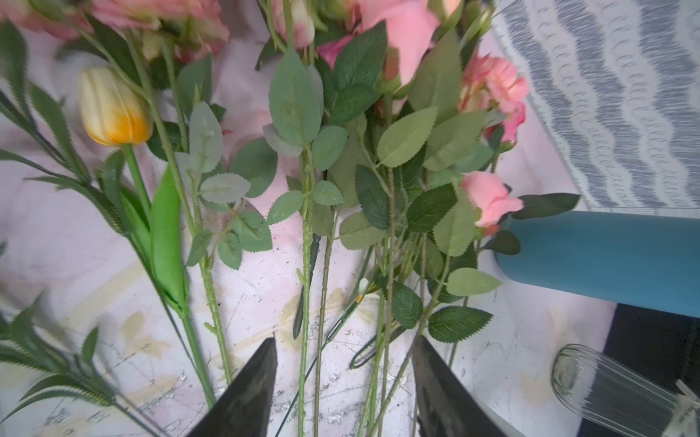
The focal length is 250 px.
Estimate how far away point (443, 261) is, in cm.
22.6
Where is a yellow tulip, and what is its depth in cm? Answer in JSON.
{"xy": [117, 122], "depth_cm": 14.6}
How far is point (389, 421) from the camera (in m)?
0.277
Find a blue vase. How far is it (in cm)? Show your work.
Pixel: (623, 258)
Edge pixels: (597, 298), (604, 213)
Apparent size = sqrt((604 - 597)**2 + (298 - 213)**2) = 85 px
Physical size ~ 8.5 cm
Distance = focal length * physical size / apparent size = 250 * 8.5 / 85 = 25.0 cm
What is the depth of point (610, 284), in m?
0.244
